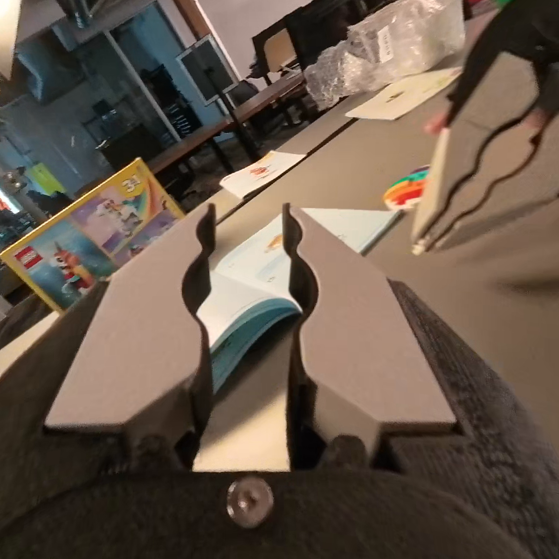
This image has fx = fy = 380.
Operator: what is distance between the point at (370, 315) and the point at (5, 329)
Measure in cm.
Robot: around 505.6 cm
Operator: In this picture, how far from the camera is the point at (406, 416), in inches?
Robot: around 2.7 in
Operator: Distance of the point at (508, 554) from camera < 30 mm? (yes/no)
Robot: no
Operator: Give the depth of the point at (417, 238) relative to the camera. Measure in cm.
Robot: around 22.2 cm
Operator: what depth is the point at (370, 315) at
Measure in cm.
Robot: around 8.8 cm
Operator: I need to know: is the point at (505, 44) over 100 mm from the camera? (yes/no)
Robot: yes
